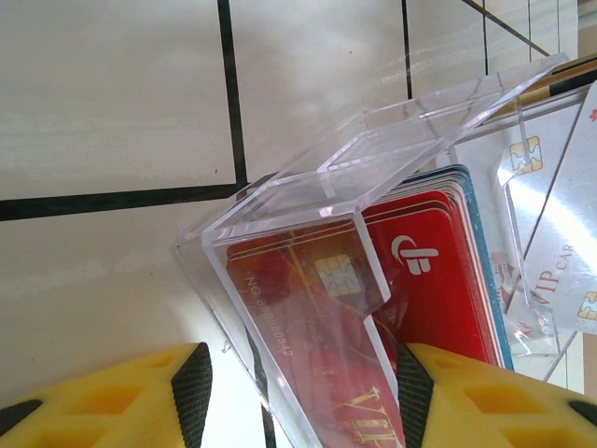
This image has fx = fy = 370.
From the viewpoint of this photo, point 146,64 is 8.9 cm away.
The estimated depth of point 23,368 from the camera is 7.3 cm.
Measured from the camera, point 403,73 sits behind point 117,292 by 8.4 cm.
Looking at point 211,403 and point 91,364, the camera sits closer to point 91,364.
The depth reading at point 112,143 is 8.4 cm.
